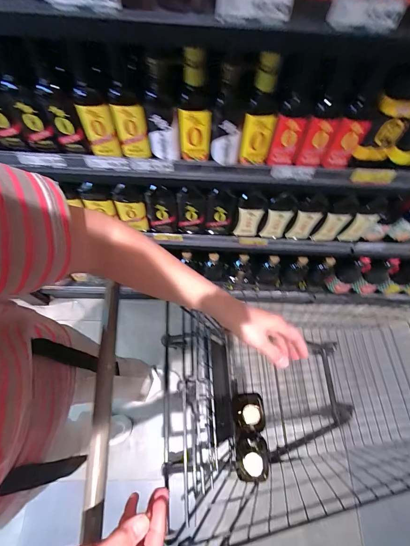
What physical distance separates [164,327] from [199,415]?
36.9 cm

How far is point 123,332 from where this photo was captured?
1.211 metres

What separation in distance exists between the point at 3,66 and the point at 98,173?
230 mm

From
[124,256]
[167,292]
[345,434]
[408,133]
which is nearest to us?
[124,256]

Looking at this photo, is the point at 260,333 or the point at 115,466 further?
the point at 115,466

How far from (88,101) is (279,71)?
0.350 metres

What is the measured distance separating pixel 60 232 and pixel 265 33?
383 millimetres

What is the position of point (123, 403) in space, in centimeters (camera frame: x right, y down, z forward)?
(-32.1, 51.2, 113.7)

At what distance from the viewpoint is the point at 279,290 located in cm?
117.4

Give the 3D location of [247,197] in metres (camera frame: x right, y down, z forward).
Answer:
(0.109, -0.196, 0.721)

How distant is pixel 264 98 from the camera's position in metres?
0.499

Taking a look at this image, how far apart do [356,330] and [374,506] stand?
3.074 ft

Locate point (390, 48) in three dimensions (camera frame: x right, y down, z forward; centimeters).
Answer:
(27.1, -32.8, 39.5)

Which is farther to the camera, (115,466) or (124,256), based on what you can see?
(115,466)

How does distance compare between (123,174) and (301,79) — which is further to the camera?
(123,174)

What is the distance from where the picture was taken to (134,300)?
1284 millimetres

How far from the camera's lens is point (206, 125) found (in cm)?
54.8

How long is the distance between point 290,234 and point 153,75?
0.571 metres

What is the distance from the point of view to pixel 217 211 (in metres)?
0.786

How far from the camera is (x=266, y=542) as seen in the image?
3.430ft

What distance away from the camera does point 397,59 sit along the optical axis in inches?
16.12

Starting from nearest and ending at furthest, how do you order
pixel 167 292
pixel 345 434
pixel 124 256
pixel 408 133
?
pixel 124 256
pixel 167 292
pixel 408 133
pixel 345 434

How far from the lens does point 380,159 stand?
0.602 metres
